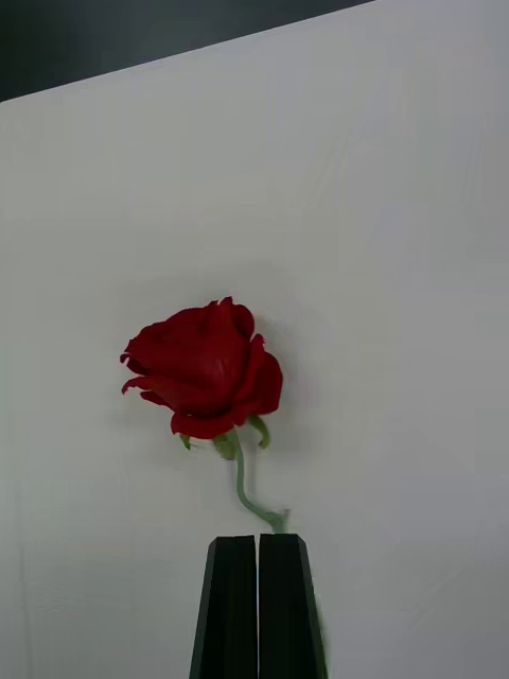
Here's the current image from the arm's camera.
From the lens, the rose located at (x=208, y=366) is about 21.8cm away.
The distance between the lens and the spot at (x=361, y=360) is 26.1cm.
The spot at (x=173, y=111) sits 29.7cm from the camera.
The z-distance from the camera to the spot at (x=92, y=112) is 30.9cm.
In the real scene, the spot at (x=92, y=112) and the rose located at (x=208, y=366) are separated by 22.7cm, point to point.
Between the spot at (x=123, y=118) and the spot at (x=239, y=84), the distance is 8.8cm.
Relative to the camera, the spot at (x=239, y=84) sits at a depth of 28.8cm.
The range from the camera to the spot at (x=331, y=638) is 25.4cm.
